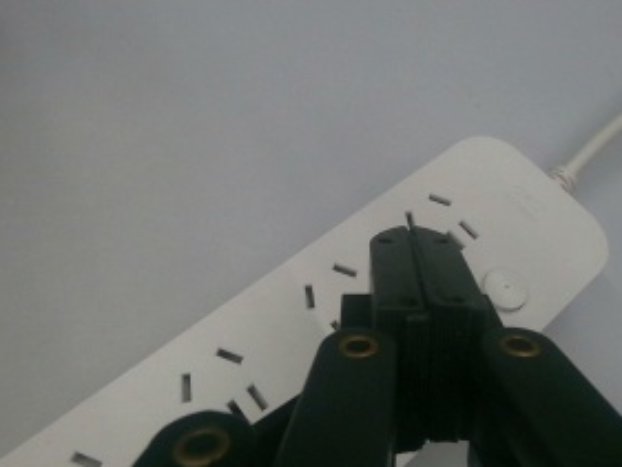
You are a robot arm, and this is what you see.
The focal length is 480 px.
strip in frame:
yes
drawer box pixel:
drawer box not visible
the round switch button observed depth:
14.4 centimetres
